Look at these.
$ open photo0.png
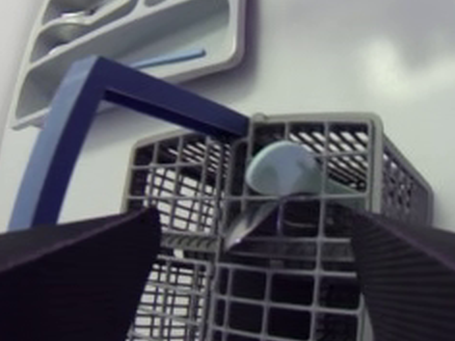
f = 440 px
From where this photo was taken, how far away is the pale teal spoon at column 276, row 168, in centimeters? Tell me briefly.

Looks like 16.9 cm.

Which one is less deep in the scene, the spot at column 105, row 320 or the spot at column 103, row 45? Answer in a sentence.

That would be the spot at column 105, row 320.

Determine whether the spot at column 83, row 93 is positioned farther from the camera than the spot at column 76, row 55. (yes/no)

no

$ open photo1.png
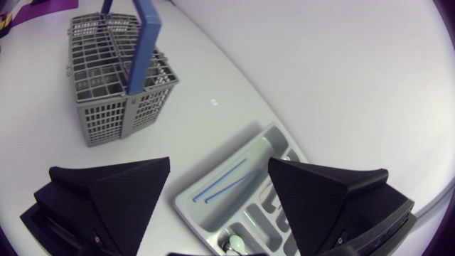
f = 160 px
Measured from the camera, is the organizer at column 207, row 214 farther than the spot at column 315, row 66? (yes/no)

no

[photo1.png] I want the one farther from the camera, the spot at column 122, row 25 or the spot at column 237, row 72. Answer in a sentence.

The farther one is the spot at column 237, row 72.

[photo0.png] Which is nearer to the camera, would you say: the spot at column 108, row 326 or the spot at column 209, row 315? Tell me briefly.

Should be the spot at column 108, row 326.

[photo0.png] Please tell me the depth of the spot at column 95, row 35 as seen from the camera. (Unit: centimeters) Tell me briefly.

46.4 cm.

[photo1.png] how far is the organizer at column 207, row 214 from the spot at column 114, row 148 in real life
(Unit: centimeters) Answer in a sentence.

It comes to 19.5 cm.

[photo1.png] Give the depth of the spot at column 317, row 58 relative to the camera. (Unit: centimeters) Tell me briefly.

Depth: 46.5 cm.

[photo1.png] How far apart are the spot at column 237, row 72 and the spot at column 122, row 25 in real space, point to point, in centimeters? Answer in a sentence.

It's about 47.7 cm.

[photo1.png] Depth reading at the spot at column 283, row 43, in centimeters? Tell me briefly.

Estimated at 51.9 cm.

